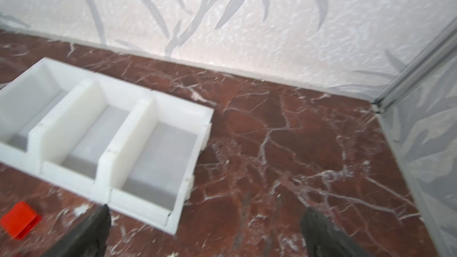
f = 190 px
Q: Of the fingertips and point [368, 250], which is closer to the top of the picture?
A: The fingertips are closer to the top edge than point [368, 250].
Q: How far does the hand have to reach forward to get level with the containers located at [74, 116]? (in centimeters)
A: About 23.6 cm.
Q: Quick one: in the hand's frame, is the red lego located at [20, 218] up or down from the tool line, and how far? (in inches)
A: Move the gripper 6.9 in down.
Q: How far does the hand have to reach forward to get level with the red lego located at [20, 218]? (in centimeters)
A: About 12.1 cm.
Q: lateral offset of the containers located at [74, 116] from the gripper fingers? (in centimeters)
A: Maybe 22.2 cm left.
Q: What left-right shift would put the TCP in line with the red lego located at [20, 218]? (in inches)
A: Should be 10.3 in left.
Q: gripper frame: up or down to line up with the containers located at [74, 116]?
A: It's down in the gripper's frame.
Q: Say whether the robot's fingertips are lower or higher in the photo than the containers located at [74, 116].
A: The robot's fingertips are lower in the photo.
